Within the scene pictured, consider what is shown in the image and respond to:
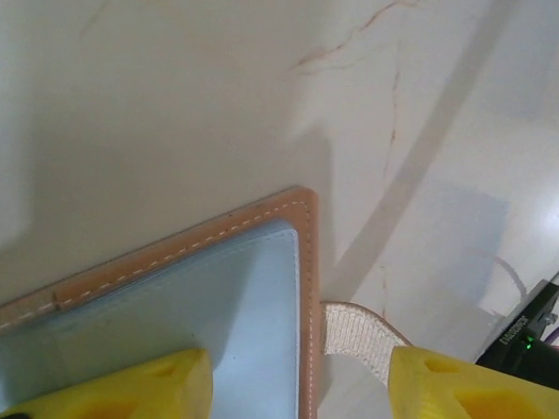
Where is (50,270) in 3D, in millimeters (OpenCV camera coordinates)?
(-36, 10, 66)

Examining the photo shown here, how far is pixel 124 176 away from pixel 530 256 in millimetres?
302

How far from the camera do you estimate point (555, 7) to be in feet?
0.523

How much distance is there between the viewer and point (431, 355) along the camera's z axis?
83mm

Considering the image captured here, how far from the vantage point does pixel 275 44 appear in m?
0.079

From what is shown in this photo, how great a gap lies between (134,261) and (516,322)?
1.145ft

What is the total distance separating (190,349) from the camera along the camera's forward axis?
0.089m

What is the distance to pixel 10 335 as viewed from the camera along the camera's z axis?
0.210ft

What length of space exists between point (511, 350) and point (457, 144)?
0.246 metres

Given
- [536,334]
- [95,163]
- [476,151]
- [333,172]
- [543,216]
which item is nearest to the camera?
[95,163]

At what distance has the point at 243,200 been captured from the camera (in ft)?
0.290

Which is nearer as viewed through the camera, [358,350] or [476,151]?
[358,350]

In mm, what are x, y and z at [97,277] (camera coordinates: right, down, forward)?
(-31, 11, 71)

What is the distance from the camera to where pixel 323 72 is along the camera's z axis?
0.295 feet

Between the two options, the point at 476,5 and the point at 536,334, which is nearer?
the point at 476,5

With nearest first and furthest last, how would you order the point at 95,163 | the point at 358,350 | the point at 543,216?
the point at 95,163, the point at 358,350, the point at 543,216

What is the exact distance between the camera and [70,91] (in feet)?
0.194

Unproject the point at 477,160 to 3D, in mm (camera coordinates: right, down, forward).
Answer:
(78, -20, 163)

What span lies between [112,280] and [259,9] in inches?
2.13

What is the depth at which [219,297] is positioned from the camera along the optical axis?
8.9 cm

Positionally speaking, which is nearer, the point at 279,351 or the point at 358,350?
the point at 279,351

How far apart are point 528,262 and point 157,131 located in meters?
0.301
